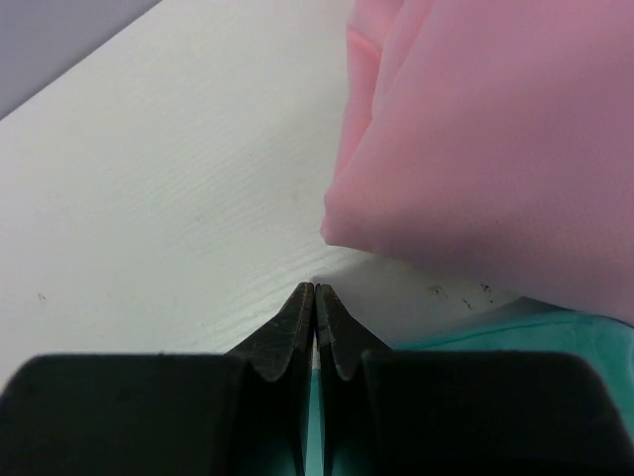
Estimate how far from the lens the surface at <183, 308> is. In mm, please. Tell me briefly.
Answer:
Around 165 mm.
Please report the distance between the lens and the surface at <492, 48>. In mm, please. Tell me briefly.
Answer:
Around 104 mm.
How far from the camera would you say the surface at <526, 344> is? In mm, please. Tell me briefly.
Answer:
The camera is 129 mm from the surface at <526, 344>.
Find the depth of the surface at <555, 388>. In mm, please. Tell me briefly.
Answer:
Maybe 31 mm.
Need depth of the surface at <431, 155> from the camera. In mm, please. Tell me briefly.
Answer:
The surface at <431, 155> sits about 107 mm away.
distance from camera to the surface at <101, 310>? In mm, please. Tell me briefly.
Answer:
I'd say 175 mm.
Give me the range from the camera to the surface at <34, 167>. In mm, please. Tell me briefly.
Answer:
Roughly 187 mm.
